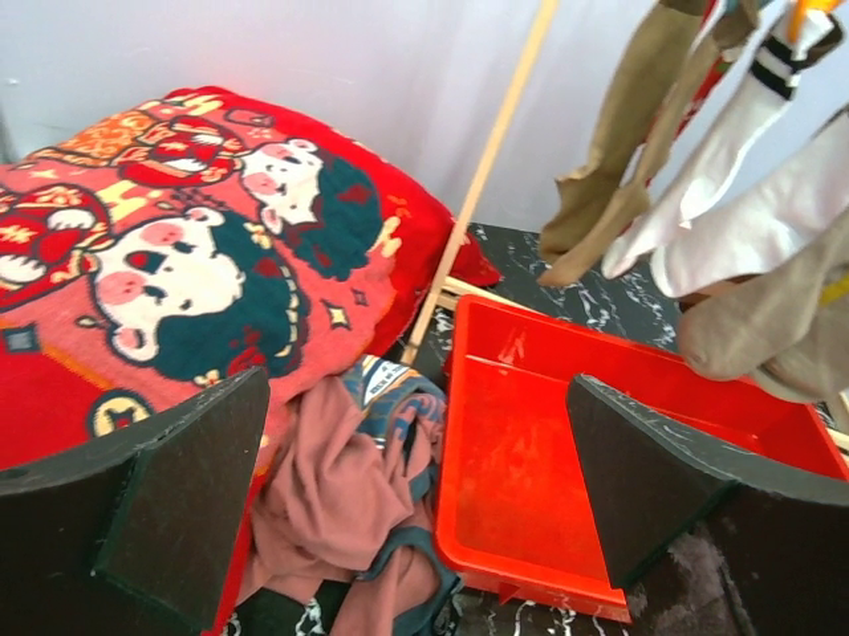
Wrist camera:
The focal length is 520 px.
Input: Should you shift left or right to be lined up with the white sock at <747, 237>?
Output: Right.
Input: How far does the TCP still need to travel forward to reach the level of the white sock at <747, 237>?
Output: 0.274 metres.
